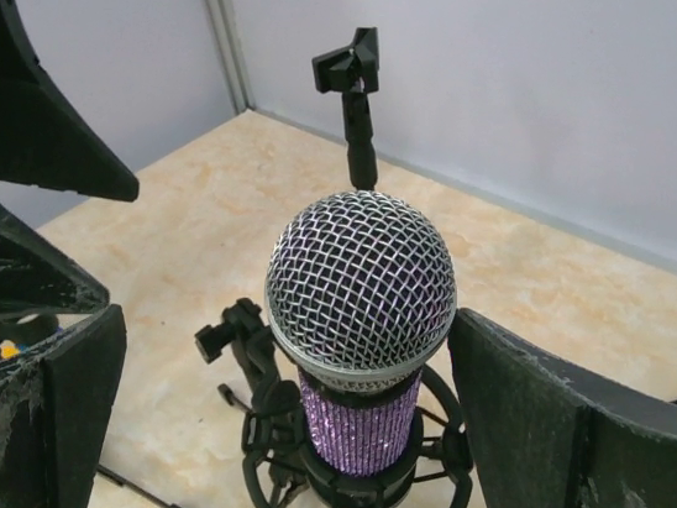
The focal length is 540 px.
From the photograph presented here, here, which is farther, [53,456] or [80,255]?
[80,255]

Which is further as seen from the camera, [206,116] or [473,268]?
[206,116]

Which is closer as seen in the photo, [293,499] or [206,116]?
[293,499]

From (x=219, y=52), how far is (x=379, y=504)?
787 millimetres

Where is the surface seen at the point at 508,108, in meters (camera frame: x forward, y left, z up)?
(0.572, -0.177, 0.153)

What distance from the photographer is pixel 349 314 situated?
0.134 metres

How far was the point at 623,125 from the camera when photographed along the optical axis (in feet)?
1.644

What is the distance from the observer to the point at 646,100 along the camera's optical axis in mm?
475

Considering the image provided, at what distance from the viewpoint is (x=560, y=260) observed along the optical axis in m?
0.533

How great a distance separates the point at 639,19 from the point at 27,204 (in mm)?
731

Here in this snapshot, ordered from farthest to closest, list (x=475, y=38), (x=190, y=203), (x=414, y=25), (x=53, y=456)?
1. (x=190, y=203)
2. (x=414, y=25)
3. (x=475, y=38)
4. (x=53, y=456)

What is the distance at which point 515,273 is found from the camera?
0.527 meters

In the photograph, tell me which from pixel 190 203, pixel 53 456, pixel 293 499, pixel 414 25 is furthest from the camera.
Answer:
pixel 190 203

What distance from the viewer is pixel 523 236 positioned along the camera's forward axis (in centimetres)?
56.5

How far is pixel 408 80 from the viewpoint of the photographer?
0.645 m

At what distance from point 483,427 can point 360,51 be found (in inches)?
13.39

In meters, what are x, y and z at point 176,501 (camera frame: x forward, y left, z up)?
(0.394, 0.123, -0.186)

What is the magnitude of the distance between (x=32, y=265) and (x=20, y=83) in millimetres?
108

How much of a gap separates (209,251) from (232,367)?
17.5 cm

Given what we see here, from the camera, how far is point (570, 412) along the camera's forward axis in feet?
0.288

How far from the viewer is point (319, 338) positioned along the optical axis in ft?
0.451

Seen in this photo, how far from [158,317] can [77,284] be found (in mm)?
350

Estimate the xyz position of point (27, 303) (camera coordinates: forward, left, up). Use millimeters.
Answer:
(203, 124, -20)
